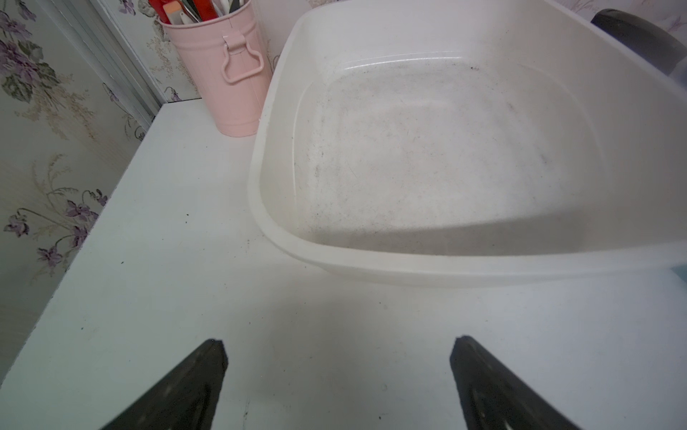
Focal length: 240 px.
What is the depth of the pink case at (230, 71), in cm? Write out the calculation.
Actual size ≈ 8.2 cm
Edge pixels: (194, 82), (267, 62)
Size in pixels = √((267 - 194)² + (82 - 62)²) = 76 px
Distance = focal length · actual size / size in pixels = 240 · 8.2 / 76 = 25.9 cm
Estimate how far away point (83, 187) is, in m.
0.307
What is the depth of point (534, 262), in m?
0.107
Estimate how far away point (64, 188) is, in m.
0.286
